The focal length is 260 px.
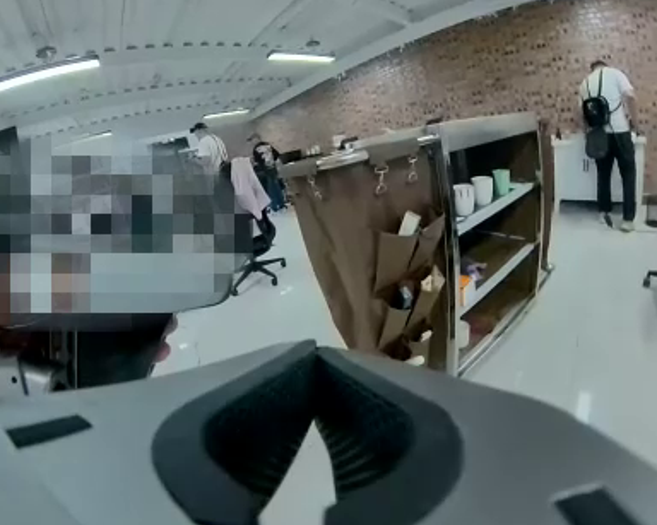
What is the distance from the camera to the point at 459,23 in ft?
7.254

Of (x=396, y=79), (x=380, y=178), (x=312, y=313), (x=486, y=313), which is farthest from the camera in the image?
(x=396, y=79)

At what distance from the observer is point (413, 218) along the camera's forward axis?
520mm

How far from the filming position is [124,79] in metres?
2.533

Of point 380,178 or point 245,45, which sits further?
point 245,45

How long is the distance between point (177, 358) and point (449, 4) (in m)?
4.924

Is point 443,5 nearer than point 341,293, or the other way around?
point 341,293

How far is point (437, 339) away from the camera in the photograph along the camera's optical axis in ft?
2.792

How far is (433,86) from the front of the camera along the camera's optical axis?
2.910 meters

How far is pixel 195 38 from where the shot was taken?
2192 millimetres

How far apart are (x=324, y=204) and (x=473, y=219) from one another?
1.646 ft

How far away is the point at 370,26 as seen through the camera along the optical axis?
2.745 metres

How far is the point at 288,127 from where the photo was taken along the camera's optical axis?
4.712 m

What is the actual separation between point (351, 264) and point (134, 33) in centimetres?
340.2

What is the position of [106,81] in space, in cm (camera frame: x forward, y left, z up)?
(237.7, 325.7, 251.5)

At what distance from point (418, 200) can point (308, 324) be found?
4.233 feet

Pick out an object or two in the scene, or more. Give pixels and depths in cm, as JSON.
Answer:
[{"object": "cart", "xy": [360, 233], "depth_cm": 57.2}]

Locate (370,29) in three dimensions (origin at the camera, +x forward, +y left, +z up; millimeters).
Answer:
(2816, -685, 3358)
